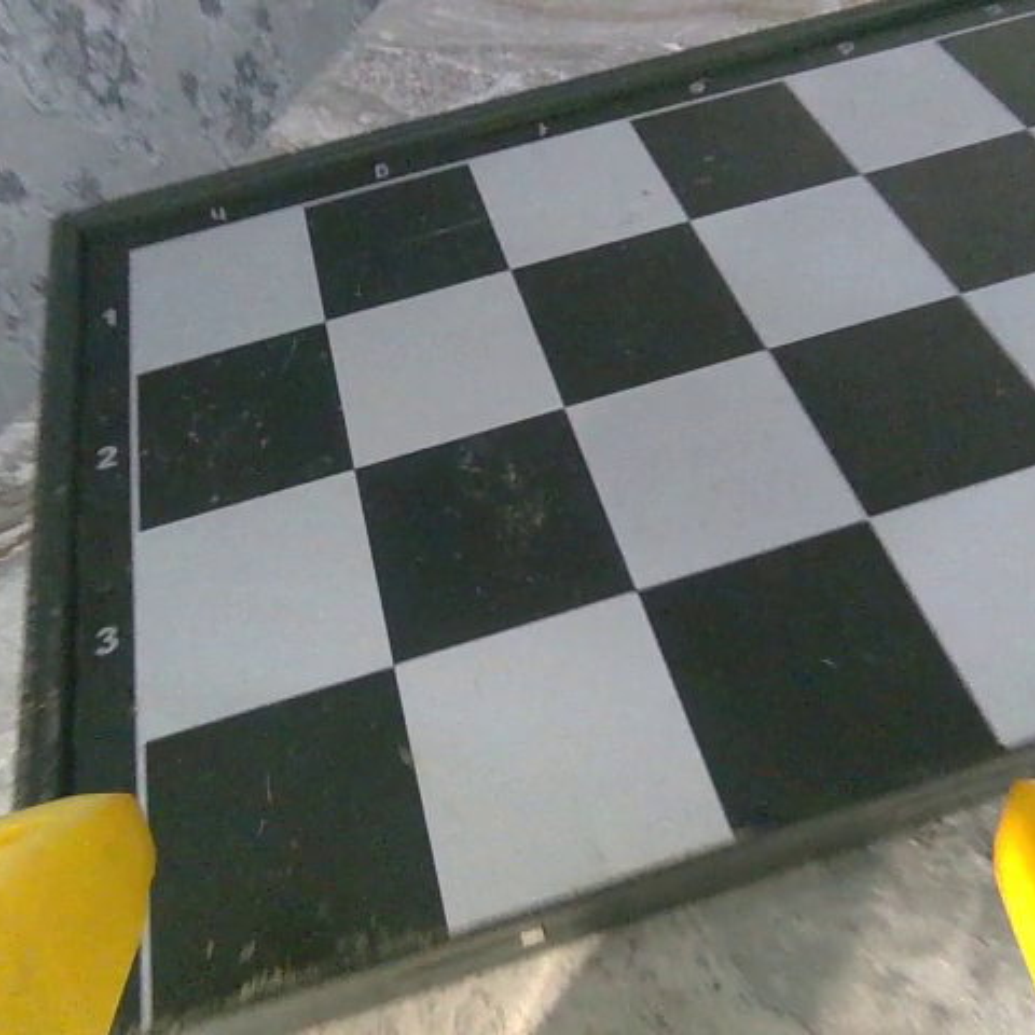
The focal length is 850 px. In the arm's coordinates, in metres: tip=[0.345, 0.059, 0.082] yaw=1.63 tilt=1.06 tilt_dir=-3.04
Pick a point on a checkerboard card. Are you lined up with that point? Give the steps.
Checkerboard card: pixel (673, 477)
Where the gripper would land, going straight down: (579, 886)
Gap right in the image ≈ 0.018 m
Gap up in the image ≈ 0.065 m
Image right, in the arm's axes = (cos(yaw), sin(yaw)) = (cos(1.63), sin(1.63)) = (-0.059, 0.998)
Image up, in the arm's axes = (-sin(yaw), cos(yaw)) = (-0.998, -0.059)
Move = gap right × image right + gap up × image up = 0.018 × (-0.059, 0.998) + 0.065 × (-0.998, -0.059) = (-0.066, 0.014) m
Goal = tip + move = (0.345, 0.059) + (-0.066, 0.014) = (0.279, 0.073) m
Distance to move = √((-0.066)² + 0.014²) = 0.067 m
Lined up (within 0.02 m)? 0.067 ≥ 0.02, so no
